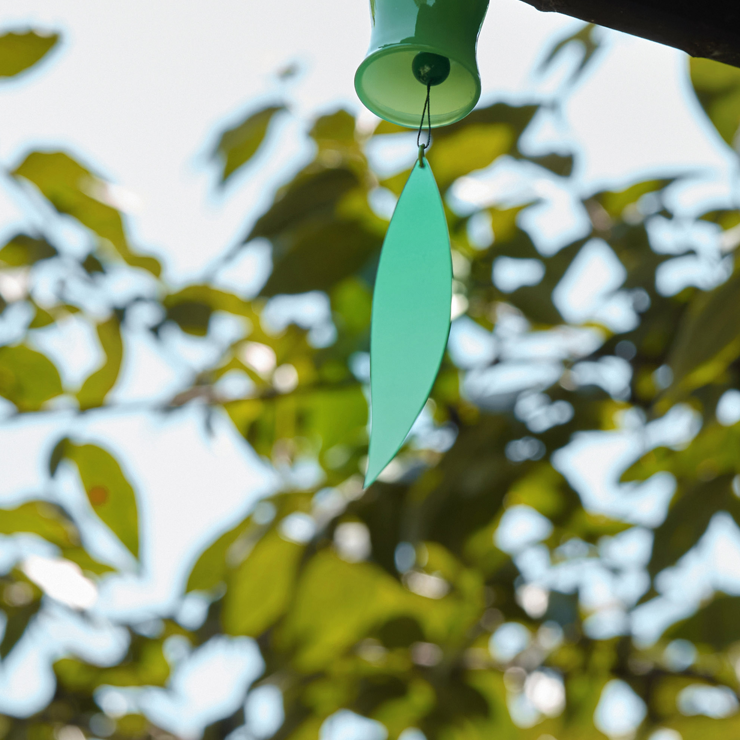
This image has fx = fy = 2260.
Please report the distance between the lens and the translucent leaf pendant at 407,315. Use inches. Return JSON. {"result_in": 34.3}
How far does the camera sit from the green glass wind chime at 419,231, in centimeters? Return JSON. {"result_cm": 89.2}
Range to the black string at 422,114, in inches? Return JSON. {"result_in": 37.5}
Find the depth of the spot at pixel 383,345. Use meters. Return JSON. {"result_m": 0.871}
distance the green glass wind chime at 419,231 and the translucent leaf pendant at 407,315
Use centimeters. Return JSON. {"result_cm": 3.8}
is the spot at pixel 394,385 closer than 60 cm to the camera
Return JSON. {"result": false}
